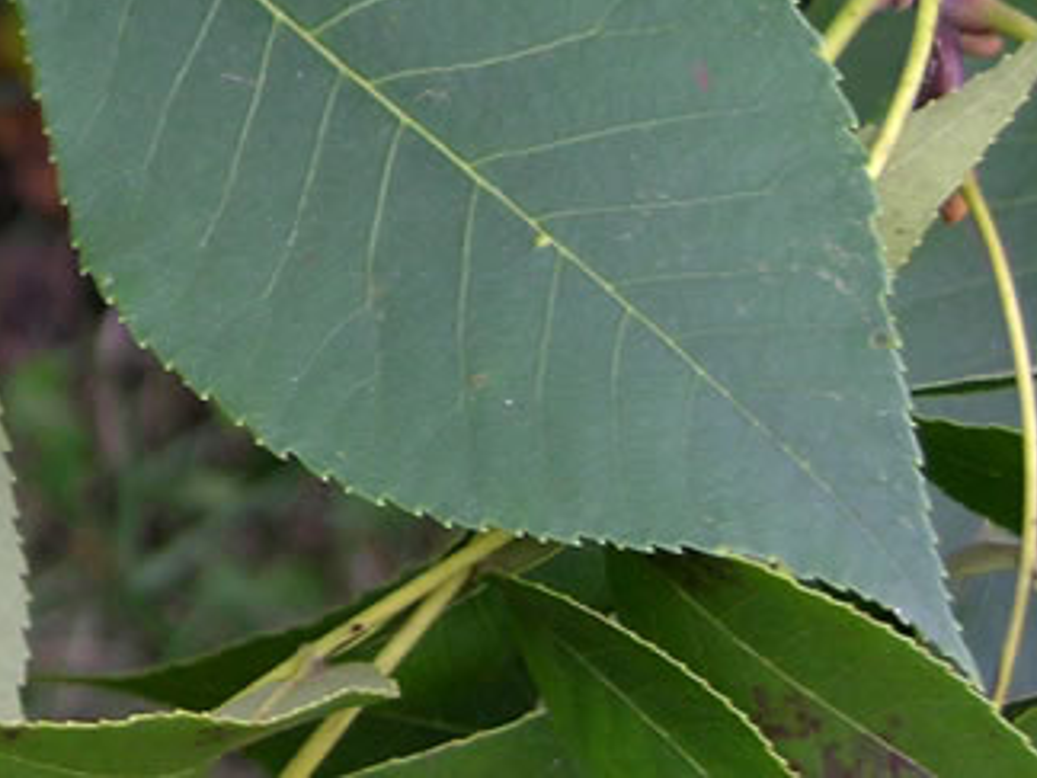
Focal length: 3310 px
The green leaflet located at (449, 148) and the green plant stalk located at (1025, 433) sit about 8 cm from each other.
